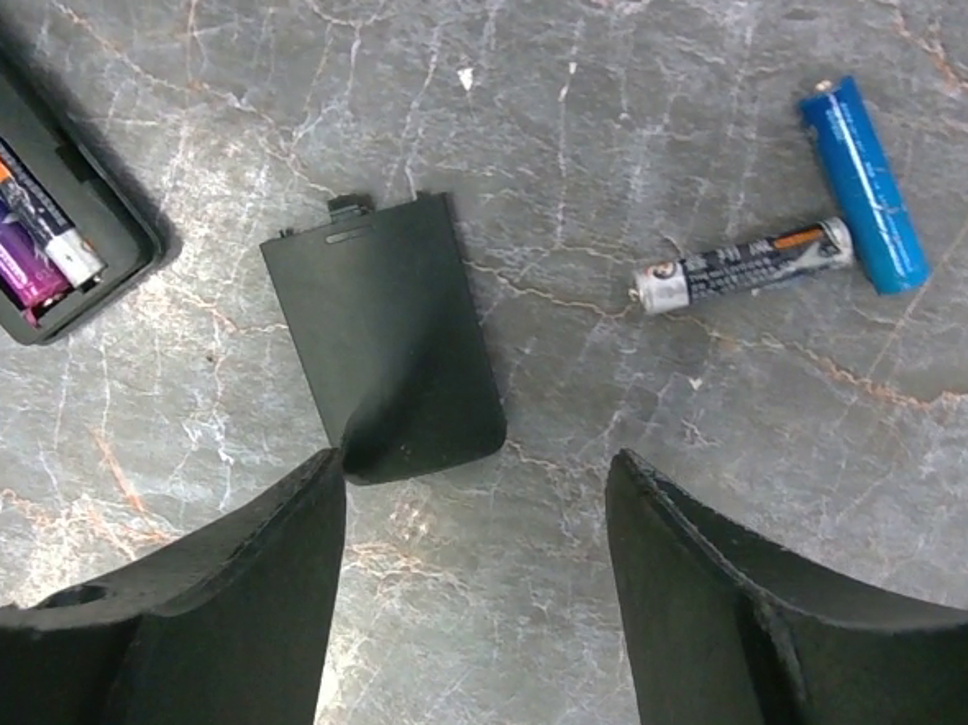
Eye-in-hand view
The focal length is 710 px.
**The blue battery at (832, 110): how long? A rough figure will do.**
About 4cm

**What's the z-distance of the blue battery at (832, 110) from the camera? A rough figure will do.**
About 13cm

